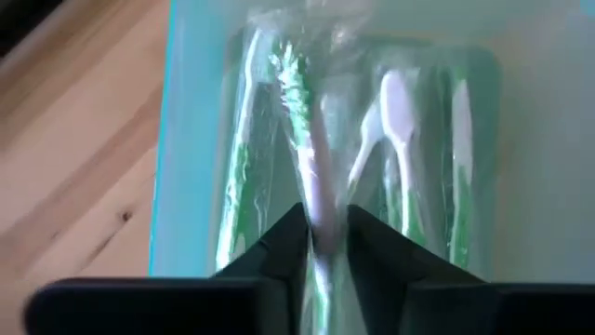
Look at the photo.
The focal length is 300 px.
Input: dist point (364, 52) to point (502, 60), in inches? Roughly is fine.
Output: Approximately 3 inches
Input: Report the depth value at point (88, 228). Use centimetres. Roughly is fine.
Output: Approximately 17 centimetres
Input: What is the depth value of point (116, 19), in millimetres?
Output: Approximately 174 millimetres
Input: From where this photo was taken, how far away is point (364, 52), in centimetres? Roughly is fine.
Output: Approximately 18 centimetres
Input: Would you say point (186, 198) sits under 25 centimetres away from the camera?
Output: Yes
